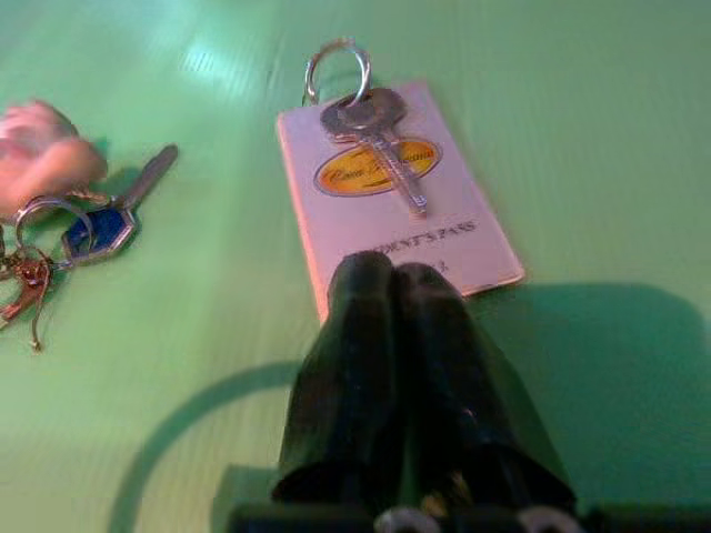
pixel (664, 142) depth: 120mm
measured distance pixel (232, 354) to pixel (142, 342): 25mm
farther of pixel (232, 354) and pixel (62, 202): pixel (62, 202)
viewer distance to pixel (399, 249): 117mm
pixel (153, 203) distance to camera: 138mm
